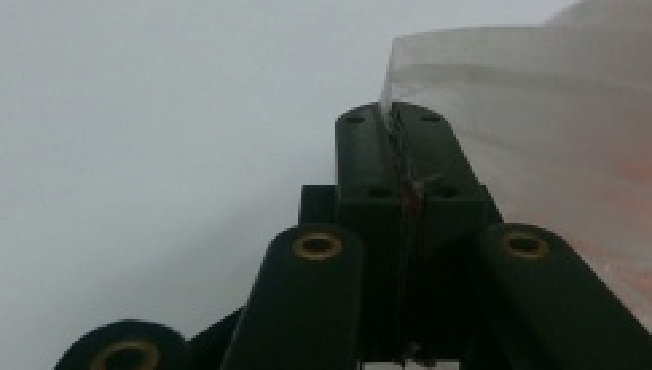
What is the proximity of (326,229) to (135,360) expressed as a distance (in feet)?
0.095

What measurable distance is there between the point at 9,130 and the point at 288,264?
0.242m

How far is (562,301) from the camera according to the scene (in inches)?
2.58

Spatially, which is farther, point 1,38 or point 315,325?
point 1,38

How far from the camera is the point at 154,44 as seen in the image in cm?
27.1

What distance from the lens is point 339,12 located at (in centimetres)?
26.1

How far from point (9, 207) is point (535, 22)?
0.239m

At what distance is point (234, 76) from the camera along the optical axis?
25.8 cm

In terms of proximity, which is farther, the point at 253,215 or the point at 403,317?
the point at 253,215

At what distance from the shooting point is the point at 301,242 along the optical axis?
0.077 meters

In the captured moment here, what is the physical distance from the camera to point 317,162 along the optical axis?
23.7cm

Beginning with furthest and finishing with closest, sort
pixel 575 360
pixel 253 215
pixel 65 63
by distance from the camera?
pixel 65 63 → pixel 253 215 → pixel 575 360

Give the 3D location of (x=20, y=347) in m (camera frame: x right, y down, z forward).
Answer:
(-0.118, 0.062, 0.231)

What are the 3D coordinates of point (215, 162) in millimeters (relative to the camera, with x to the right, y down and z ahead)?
(-46, -10, 245)

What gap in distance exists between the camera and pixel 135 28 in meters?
0.276

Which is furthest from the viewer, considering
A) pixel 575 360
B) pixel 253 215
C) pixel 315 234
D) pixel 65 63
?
pixel 65 63

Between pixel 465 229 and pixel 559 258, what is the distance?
0.044ft

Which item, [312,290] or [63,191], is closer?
[312,290]

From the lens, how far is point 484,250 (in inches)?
2.96

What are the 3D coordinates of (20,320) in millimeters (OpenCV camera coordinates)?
(-120, 53, 234)

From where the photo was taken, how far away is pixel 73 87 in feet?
0.884

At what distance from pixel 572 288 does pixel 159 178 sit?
0.204 metres

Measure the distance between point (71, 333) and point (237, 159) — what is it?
9.2cm
